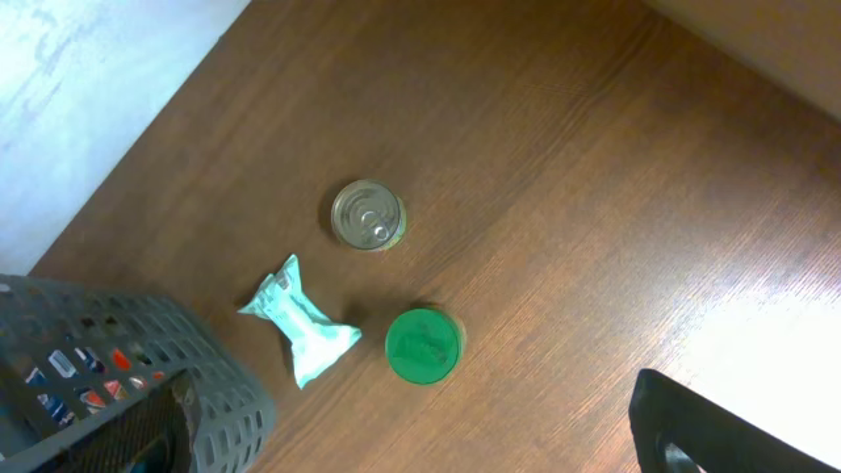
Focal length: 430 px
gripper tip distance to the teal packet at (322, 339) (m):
0.360
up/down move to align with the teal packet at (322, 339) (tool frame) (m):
down by 0.206
